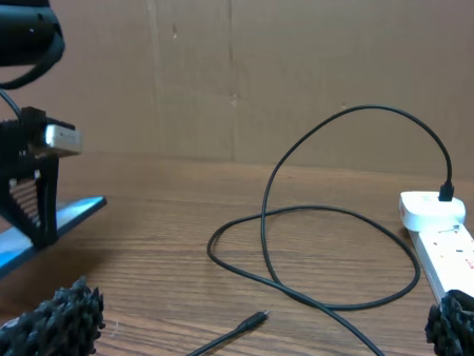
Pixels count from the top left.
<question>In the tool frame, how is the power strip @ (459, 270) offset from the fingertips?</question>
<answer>Right by 7.2 inches, down by 5.9 inches and forward by 7.9 inches</answer>
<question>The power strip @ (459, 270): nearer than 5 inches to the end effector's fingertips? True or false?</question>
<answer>False</answer>
